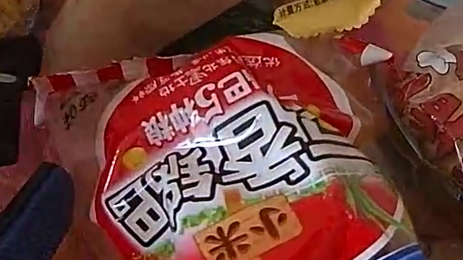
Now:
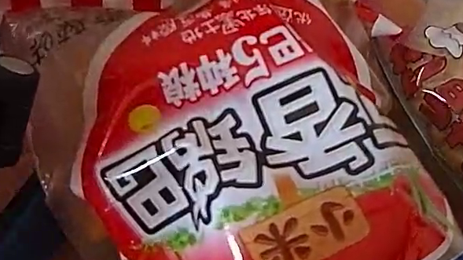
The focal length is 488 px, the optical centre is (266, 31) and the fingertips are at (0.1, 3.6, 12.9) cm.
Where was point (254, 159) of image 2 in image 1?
[210, 179]
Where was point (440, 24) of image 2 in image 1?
[432, 47]
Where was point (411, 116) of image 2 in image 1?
[404, 132]
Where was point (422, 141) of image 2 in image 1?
[415, 155]
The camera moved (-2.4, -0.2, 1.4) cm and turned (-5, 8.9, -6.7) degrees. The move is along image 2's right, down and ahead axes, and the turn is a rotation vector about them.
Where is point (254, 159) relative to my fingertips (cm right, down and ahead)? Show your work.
In image 1: (210, 179)
Lens distortion: small
Without the rotation = (210, 179) rotated by (5, -8.9, 6.7) degrees = (119, 126)
Shift in x = 119 - 254 = -135 px
Pixels from centre = 119 - 266 = -147 px
Depth = (focal length * move right - pixels from centre * move ahead) / shift = (488 * (-2.4) - (-147) * 1.4) / (-135) = (-1171.2 - (-205.8)) / (-135) = -965.4 / (-135) = 7.2 cm
Right of the camera = (x - centre x) * depth / focal length = (254 - 266) * 7.2 / 488 = -0.2 cm
Down from the camera = (y - centre y) * depth / focal length = (159 - 31) * 7.2 / 488 = 1.9 cm
Offset = (right, down, depth) - fingertips = (-0.2, 1.9, 7.2) - (0.1, 3.6, 12.9) = (-0.3, -1.7, -5.7) cm
Is that point where the fingertips would close? no
